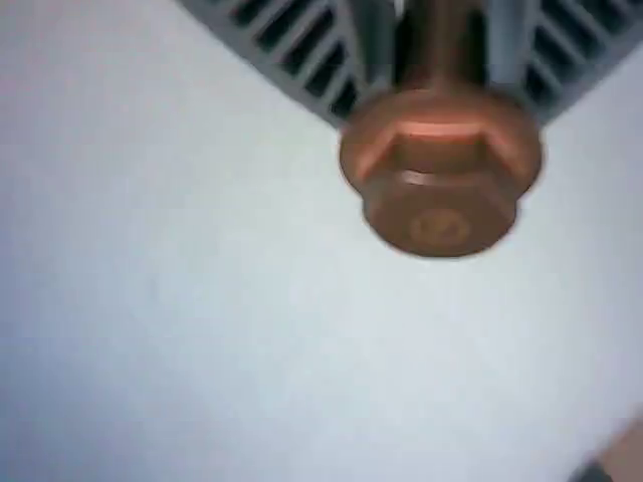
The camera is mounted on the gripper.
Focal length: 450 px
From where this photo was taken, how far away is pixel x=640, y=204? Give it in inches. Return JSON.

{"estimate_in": 9.6}

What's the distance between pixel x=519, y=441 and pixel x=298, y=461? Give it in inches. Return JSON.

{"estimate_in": 5.3}

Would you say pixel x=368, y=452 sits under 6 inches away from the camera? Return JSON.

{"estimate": false}

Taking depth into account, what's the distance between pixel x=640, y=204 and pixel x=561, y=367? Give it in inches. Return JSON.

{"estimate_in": 3.8}

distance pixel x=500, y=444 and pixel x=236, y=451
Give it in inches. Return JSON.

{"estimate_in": 6.6}

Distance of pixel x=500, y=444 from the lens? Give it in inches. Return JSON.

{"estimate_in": 10.2}

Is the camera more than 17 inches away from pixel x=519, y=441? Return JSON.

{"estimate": false}

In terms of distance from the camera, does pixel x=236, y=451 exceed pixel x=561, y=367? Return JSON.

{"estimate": true}

